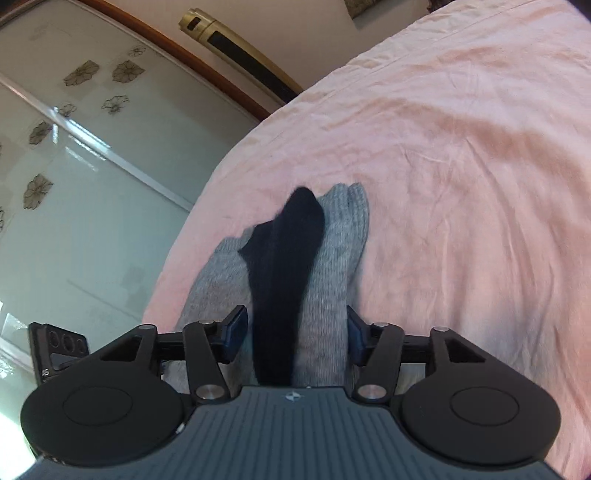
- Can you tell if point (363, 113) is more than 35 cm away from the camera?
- nope
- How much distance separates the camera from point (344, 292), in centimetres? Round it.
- Maybe 15 cm.
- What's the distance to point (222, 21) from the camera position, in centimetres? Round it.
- About 89 cm.
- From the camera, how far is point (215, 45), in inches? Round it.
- About 33 in.
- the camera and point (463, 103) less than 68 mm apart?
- nope
